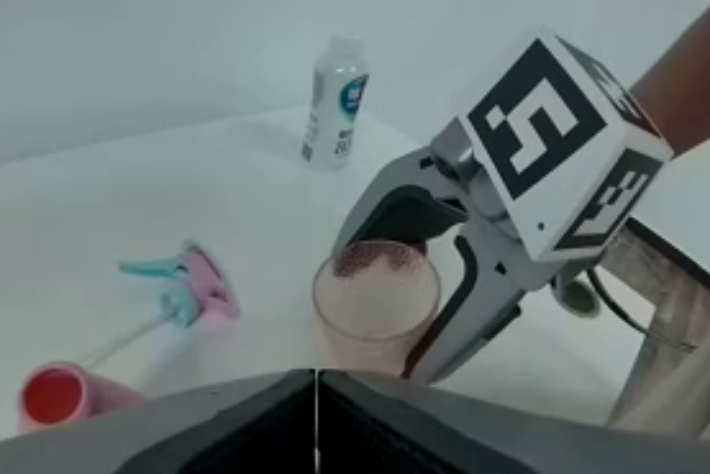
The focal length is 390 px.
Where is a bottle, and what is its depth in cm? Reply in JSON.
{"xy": [339, 78], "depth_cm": 45.4}
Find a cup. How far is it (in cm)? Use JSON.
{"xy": [378, 290], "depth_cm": 25.1}
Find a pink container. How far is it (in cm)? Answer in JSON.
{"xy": [60, 395], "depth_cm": 10.9}
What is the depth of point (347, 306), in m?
0.242
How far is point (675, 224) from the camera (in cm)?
170.6
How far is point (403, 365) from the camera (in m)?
0.211
